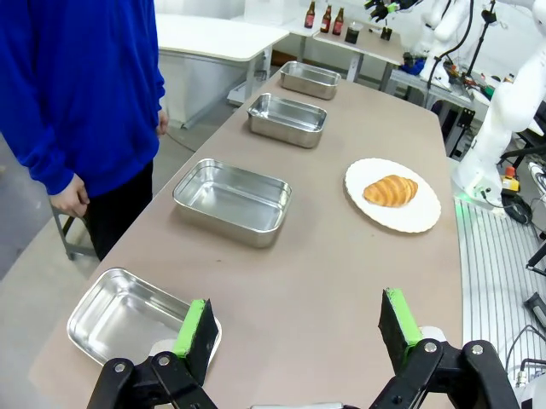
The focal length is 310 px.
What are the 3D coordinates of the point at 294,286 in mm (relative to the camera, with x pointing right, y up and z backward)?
(33, -119, -462)

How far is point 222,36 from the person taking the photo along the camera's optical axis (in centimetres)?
127.7

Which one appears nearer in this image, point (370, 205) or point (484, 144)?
point (370, 205)

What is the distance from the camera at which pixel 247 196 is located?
1.893 ft

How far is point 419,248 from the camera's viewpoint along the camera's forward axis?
1.799 ft

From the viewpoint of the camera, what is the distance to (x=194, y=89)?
2.156m

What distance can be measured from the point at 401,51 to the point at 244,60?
1443 millimetres

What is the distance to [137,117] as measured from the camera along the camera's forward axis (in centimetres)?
68.4

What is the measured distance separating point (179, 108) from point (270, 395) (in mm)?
2208

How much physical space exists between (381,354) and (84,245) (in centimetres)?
147.4

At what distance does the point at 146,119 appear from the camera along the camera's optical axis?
729 millimetres

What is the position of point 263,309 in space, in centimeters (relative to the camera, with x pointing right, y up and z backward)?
(-1.4, -14.5, -43.0)

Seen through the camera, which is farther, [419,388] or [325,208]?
[325,208]

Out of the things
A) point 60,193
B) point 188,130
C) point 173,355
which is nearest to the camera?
point 173,355

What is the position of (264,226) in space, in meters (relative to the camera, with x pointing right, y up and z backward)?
(-0.014, -0.030, -0.538)

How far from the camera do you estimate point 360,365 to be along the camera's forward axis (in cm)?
38.5

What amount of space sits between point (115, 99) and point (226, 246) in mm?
419

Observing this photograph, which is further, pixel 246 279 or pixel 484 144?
pixel 484 144

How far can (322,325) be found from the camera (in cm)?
42.3

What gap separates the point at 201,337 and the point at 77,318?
1.057 ft

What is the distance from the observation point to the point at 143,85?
66.2 centimetres

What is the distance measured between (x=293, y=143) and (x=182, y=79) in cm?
167.1

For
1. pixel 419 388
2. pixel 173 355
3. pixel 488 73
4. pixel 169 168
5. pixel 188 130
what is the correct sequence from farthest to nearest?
pixel 488 73 → pixel 188 130 → pixel 169 168 → pixel 173 355 → pixel 419 388
